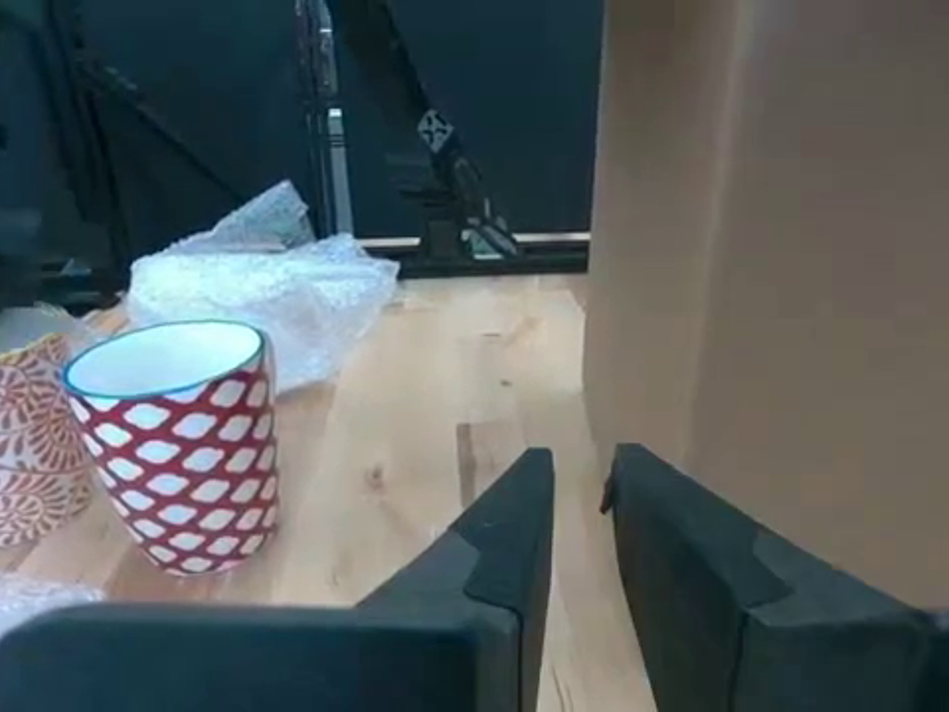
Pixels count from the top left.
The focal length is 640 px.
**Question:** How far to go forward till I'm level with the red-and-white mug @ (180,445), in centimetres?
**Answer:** ~14.8 centimetres

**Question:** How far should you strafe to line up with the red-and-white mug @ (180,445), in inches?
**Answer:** 6.2 inches left

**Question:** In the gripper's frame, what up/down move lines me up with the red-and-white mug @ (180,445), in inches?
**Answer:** 3.0 inches down

